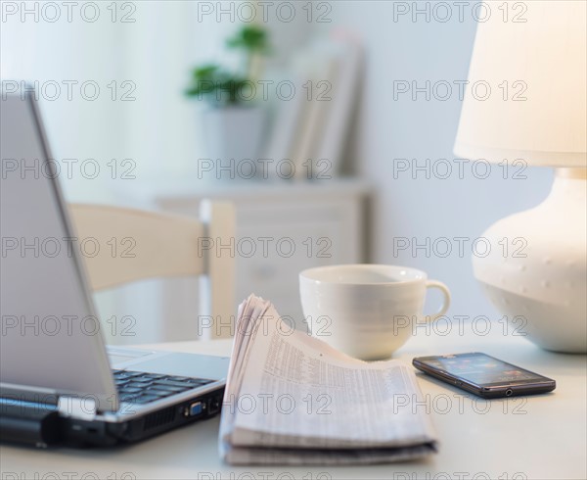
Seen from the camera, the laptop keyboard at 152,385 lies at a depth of 1.10 metres.
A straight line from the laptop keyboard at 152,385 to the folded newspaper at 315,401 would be 0.13 metres long.
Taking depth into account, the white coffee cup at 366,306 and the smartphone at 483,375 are 0.13 metres apart.
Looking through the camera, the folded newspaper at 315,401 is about 1.08 metres away.
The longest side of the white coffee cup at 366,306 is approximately 0.13 metres.
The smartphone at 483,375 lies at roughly 1.22 metres from the camera.
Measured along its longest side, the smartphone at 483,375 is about 0.12 metres.
